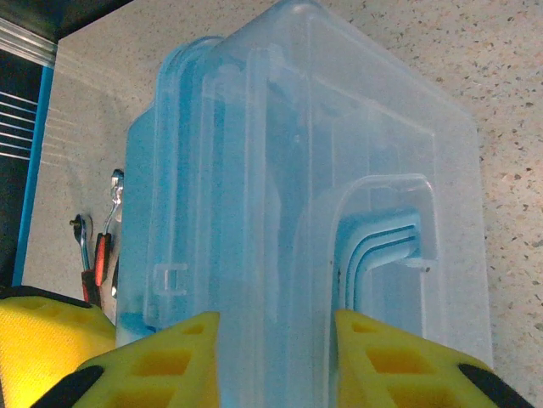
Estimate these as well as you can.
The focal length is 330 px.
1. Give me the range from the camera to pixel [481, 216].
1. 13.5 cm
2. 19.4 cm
2. 19.4 cm
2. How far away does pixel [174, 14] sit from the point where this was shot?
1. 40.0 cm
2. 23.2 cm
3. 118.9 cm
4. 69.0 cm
1. 40.0 cm
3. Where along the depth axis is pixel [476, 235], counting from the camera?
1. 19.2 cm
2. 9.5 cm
1. 19.2 cm
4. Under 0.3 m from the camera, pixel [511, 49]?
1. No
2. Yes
2. Yes
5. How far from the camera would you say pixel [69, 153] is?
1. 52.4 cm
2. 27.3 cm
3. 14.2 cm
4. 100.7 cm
1. 52.4 cm
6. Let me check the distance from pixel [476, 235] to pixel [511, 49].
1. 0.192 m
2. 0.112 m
2. 0.112 m
